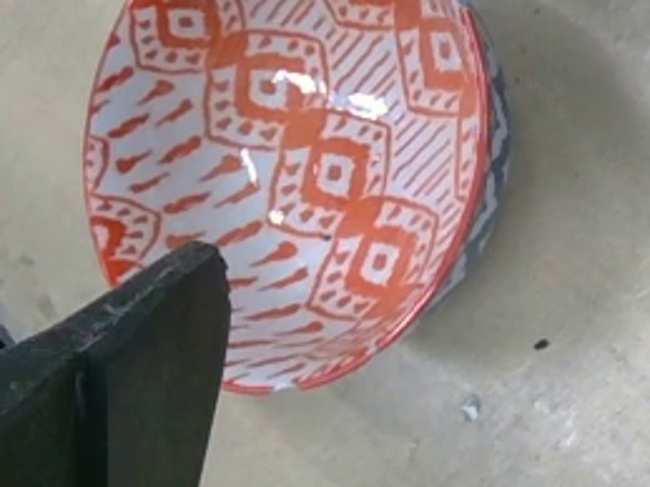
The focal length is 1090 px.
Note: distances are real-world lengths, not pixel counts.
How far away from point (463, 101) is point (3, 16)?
0.206 m

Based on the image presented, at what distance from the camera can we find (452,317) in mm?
285

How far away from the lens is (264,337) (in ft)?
0.906

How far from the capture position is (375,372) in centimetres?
29.8

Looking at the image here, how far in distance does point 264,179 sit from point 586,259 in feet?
0.304

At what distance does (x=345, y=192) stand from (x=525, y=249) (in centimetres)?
5.2

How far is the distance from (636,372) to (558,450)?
0.092ft

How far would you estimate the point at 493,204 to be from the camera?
0.791 ft

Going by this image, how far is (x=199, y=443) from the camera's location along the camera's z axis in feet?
0.456

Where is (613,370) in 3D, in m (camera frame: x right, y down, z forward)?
(0.069, 0.030, 0.257)

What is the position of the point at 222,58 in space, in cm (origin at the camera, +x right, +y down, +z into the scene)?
(-2.7, -5.0, 29.8)

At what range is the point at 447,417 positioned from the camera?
0.284 metres

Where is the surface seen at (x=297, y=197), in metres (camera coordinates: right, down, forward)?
(-0.006, -0.013, 0.301)

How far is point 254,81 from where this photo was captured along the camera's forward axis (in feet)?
0.993

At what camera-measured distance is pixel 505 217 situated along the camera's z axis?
0.908 ft

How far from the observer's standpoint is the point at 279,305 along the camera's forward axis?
0.289 m

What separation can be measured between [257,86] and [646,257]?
0.382 feet
